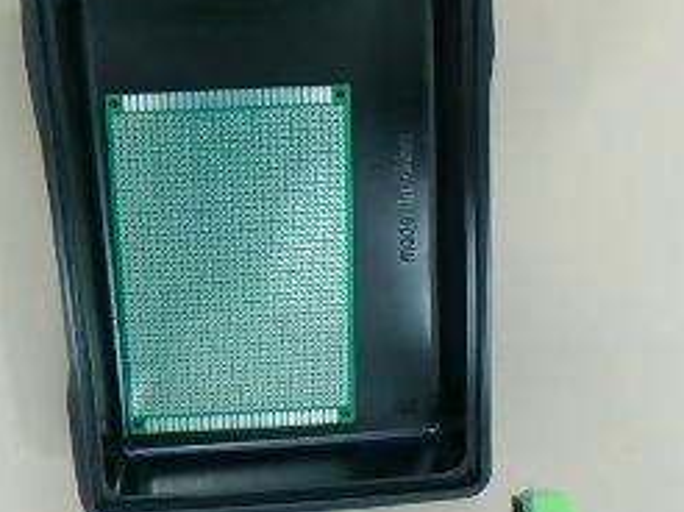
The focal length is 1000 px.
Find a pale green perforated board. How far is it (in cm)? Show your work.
Pixel: (232, 182)
Endpoints: (227, 92), (239, 428)
Size in pixels = sqrt((239 - 227)^2 + (428 - 92)^2) = 336 px
Physical size ≈ 11.7 cm
Distance = focal length * physical size / size in pixels = 1000 * 11.7 / 336 = 34.8 cm
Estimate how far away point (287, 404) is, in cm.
34.4
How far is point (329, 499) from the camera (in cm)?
32.7
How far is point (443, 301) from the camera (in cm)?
32.8
